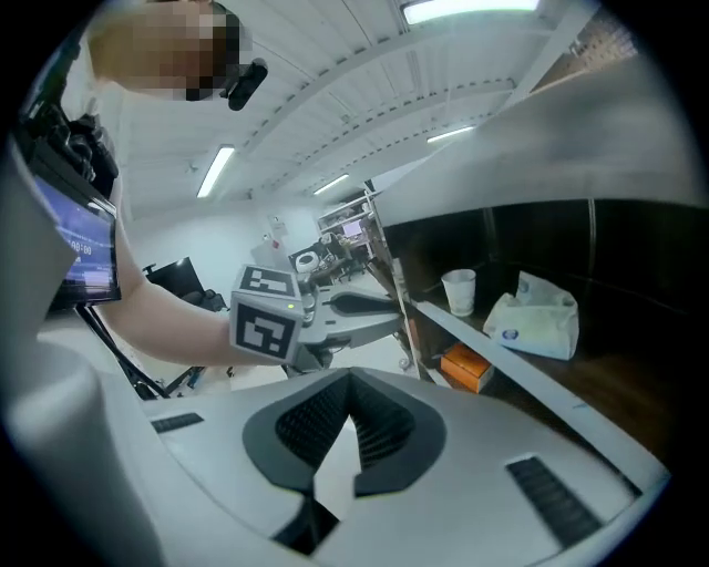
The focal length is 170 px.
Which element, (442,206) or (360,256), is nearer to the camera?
(442,206)

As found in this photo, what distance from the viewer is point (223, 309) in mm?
2487

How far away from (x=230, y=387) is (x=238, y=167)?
10.847 ft

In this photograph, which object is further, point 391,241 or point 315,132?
point 315,132

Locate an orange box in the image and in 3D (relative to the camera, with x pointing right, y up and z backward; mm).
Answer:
[468,369], at (338, -268, -411)

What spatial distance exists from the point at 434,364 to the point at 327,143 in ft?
12.28

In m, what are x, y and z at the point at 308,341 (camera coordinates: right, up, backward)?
(-0.044, -0.057, -0.147)

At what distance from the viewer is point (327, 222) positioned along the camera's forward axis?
4.59m

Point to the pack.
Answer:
(537, 316)

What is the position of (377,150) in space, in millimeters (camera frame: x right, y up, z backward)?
(516, 3132, -3387)

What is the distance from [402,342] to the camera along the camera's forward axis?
27.76 inches

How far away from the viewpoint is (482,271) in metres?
0.49

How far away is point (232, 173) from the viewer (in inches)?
89.14

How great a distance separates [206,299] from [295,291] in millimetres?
3129

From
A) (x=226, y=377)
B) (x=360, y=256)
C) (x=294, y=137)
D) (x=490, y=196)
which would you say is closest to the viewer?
(x=490, y=196)

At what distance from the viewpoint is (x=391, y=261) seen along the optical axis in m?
0.48

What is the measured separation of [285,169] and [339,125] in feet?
5.13

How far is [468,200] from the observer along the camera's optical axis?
152mm

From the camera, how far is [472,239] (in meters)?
0.52
